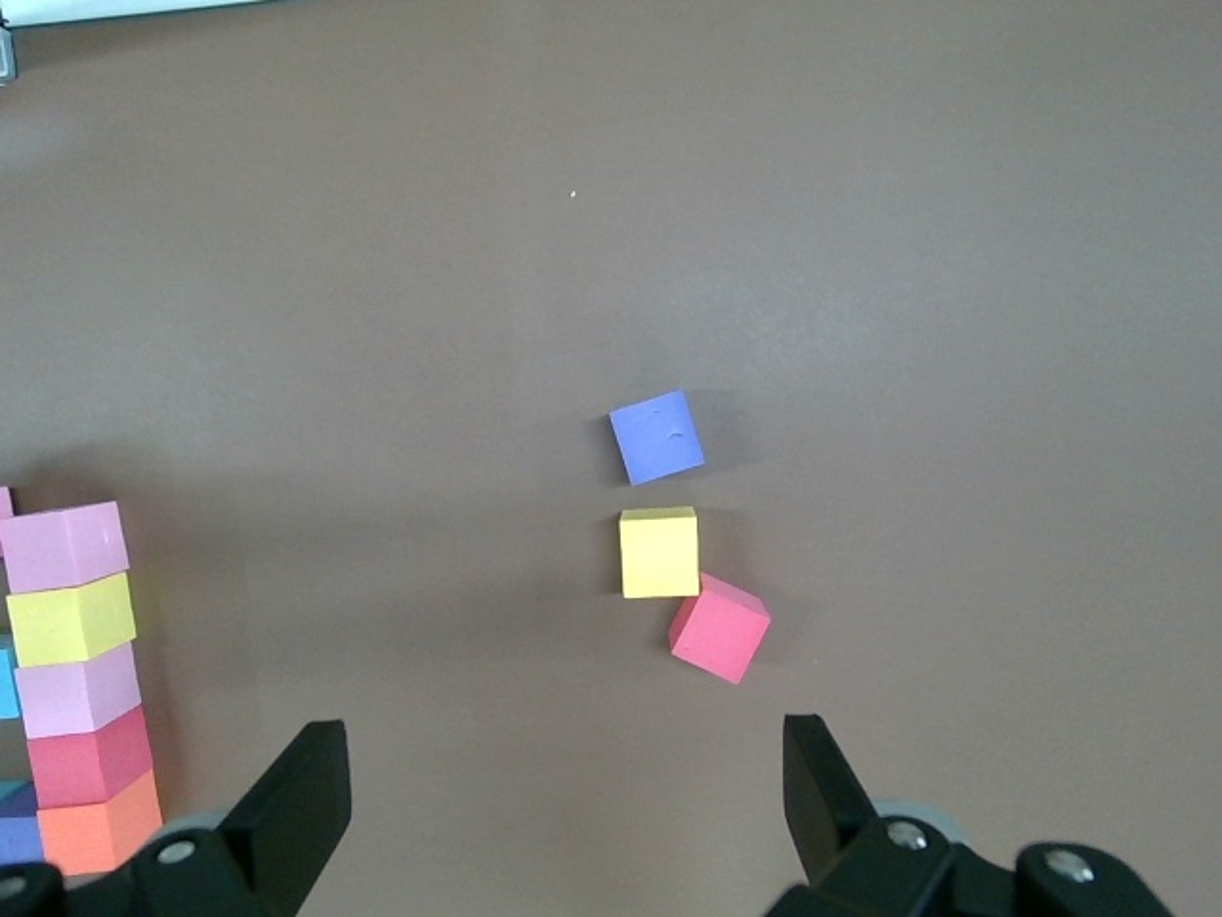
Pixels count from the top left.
the pink block at [718, 629] grasp width (cm) ... 7
est. distance the yellow block at [659, 545] to the pink block at [718, 629] (cm) ... 8
